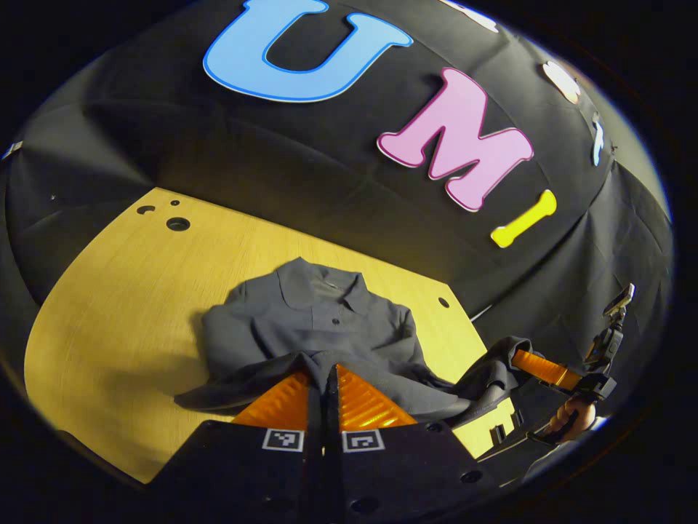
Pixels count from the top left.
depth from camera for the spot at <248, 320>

311 millimeters

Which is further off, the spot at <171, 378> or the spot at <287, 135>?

The spot at <287, 135>

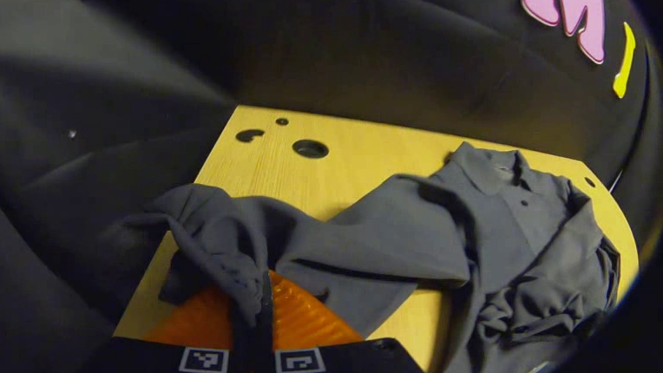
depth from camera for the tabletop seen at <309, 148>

407 millimeters

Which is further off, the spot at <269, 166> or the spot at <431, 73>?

The spot at <431, 73>

